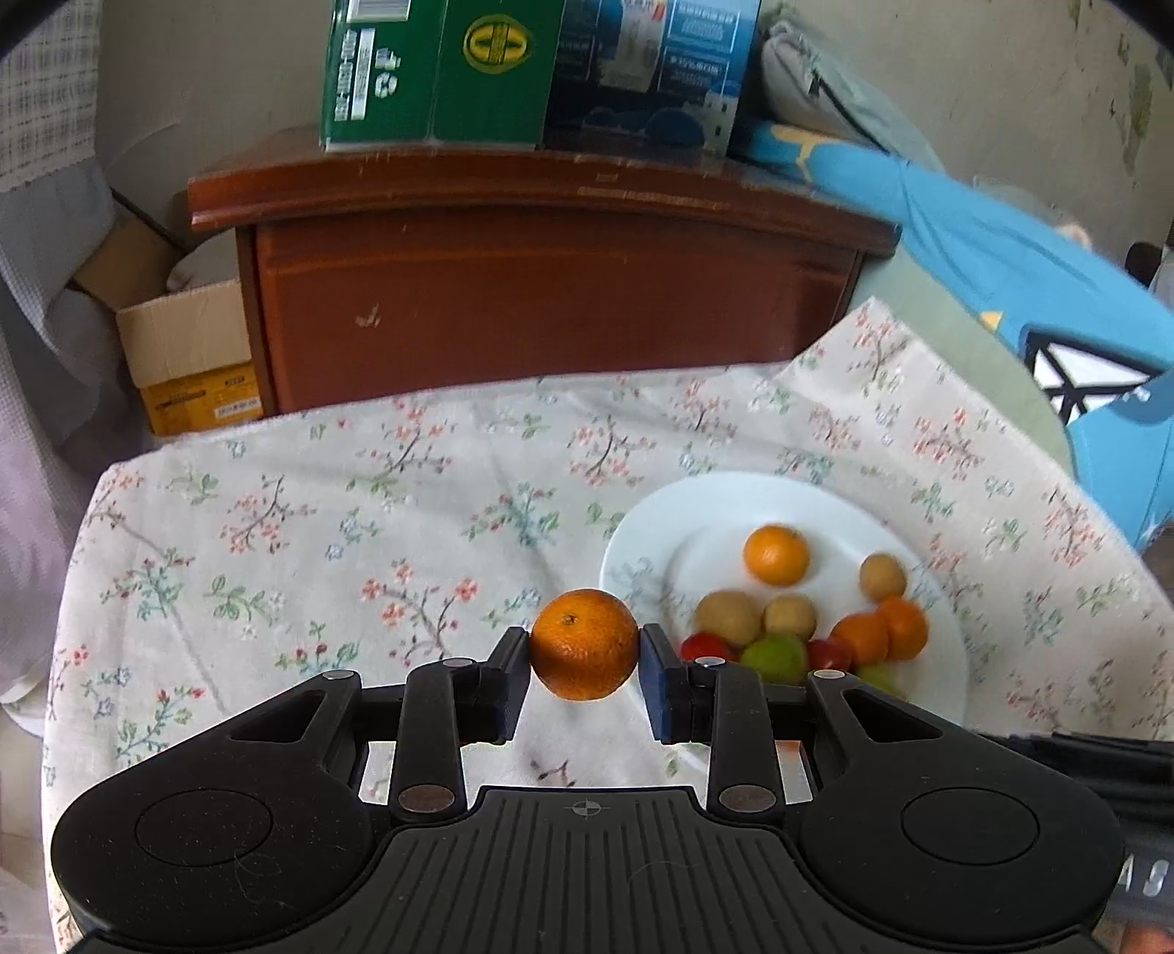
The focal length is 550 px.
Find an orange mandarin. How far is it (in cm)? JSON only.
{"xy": [585, 644], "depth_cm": 14.2}
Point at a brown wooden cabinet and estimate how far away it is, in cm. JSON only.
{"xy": [558, 294], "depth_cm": 32.2}
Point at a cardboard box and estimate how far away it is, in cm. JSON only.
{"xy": [191, 353], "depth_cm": 34.4}
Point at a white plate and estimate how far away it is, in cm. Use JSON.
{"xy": [661, 529], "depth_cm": 28.3}
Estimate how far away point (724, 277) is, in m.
0.35
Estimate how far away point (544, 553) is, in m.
0.27
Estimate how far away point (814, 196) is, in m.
0.33
